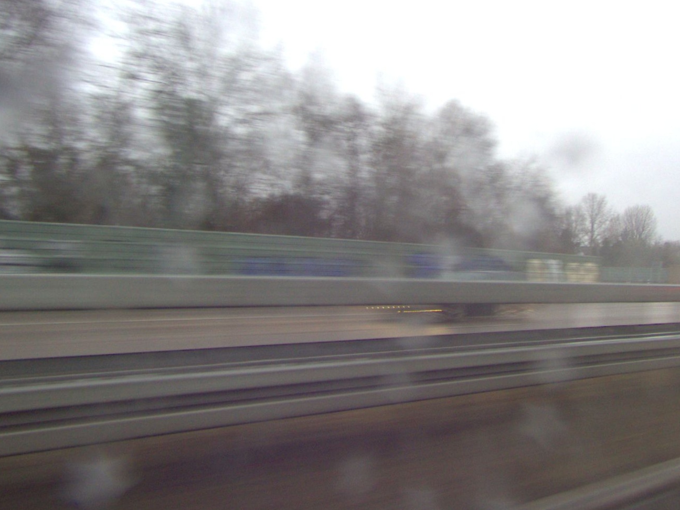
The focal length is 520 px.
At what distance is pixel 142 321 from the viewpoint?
2890mm

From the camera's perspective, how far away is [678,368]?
6284 mm

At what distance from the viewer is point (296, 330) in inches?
139

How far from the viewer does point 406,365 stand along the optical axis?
143 inches

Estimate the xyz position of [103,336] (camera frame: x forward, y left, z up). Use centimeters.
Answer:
(279, 127, -42)

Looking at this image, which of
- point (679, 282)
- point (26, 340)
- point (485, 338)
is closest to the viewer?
point (26, 340)

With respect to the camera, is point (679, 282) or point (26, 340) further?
point (679, 282)

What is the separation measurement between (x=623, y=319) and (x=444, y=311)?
2689mm

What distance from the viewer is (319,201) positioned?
83.3 ft

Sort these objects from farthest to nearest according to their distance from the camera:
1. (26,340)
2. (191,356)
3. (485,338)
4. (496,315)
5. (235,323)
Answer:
(485,338) → (496,315) → (191,356) → (235,323) → (26,340)

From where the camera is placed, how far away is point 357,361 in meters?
3.96

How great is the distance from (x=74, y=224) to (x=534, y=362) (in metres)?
16.2

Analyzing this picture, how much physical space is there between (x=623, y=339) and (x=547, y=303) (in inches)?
48.6

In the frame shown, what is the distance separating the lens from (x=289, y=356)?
3.58 m

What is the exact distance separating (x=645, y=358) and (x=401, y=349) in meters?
2.80

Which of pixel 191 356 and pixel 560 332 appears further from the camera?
pixel 560 332

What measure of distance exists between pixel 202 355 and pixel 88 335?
1.01 m

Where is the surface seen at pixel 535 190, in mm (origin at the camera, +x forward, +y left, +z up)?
(32508, -12378, 3895)

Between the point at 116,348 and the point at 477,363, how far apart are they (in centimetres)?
251

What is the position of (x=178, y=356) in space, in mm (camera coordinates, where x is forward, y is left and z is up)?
(3565, 1111, -671)

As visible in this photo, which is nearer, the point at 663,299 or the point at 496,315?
the point at 496,315

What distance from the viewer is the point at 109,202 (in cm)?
2562

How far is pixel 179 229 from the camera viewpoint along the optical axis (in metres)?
18.4
